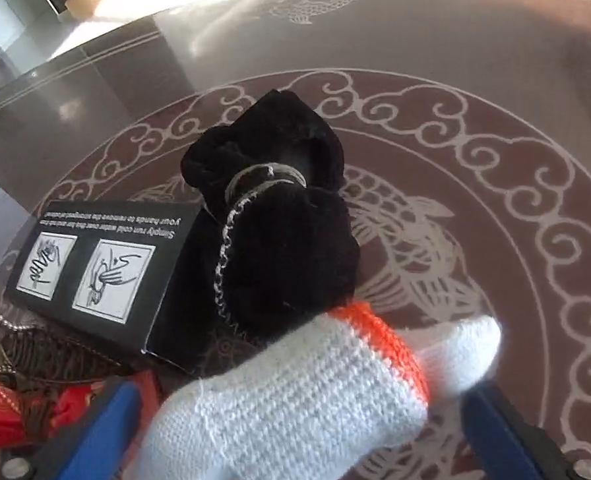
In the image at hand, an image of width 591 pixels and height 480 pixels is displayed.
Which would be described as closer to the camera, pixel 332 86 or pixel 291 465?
pixel 291 465

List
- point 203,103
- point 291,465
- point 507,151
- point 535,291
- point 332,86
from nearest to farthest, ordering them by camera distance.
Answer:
point 291,465 < point 535,291 < point 507,151 < point 332,86 < point 203,103

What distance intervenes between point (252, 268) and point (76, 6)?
3156 mm

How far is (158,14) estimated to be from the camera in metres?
0.375

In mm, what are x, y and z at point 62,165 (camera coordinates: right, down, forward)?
(-170, -57, 258)

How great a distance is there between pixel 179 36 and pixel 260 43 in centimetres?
10.1

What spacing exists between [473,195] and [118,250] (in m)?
0.140

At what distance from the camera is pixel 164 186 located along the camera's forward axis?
0.677 ft

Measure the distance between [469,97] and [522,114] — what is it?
28 millimetres

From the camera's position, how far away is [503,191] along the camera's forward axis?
14.9 cm

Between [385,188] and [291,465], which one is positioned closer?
[291,465]

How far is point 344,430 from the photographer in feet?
0.294

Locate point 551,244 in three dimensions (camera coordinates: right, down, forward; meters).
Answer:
(0.097, 0.000, 0.131)

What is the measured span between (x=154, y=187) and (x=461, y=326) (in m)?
0.170

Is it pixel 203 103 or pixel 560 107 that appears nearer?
pixel 560 107

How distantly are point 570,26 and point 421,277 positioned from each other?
219mm

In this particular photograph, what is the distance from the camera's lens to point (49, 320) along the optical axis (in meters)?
0.138

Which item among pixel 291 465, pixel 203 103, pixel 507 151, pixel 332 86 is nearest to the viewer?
pixel 291 465

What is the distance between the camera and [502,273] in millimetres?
132

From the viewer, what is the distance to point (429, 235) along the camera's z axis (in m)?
0.148

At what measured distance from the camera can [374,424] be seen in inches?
3.55

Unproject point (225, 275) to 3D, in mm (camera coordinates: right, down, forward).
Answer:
(-22, 11, 126)

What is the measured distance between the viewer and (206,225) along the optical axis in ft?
0.467
